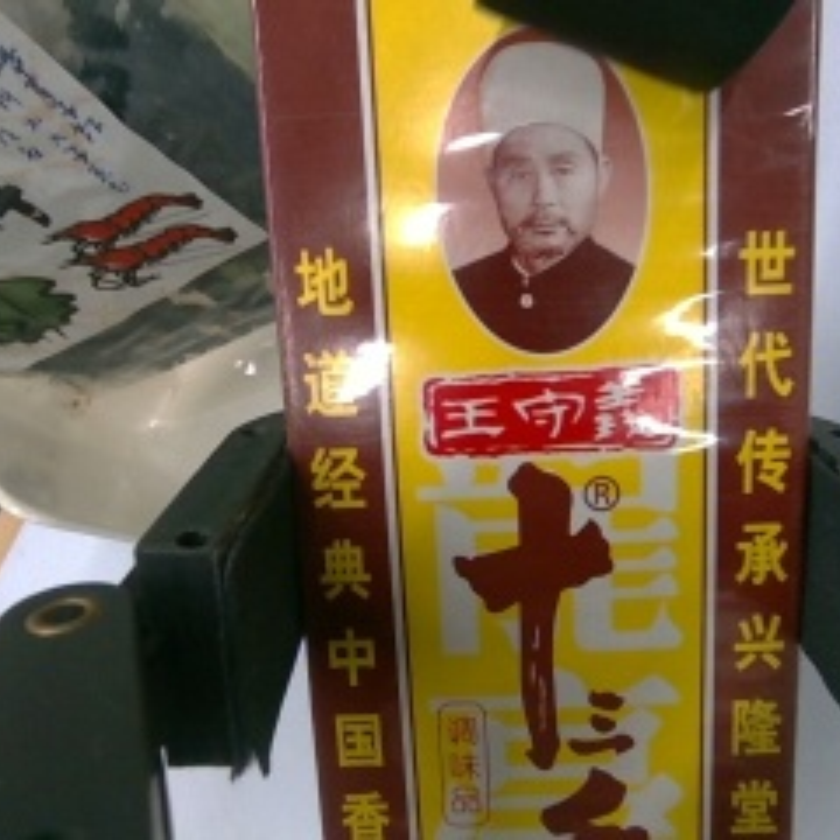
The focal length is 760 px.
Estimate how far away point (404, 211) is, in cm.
7.2
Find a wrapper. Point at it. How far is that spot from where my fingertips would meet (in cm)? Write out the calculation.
Where the fingertips would meet: pixel (527, 470), depth ≈ 11.4 cm
Wrapper: pixel (544, 435), depth ≈ 7.6 cm
Forward = object depth - fingertip depth = 7.6 - 11.4 = -3.8 cm
Right of the fingertips ≈ -0.2 cm
Down from the fingertips ≈ -0.6 cm
Distance = √(forward² + right² + down²) = √((-3.8)² + (-0.2)² + (-0.6)²) = 3.9 cm
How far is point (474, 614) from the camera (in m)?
0.079
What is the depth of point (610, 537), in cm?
7.8
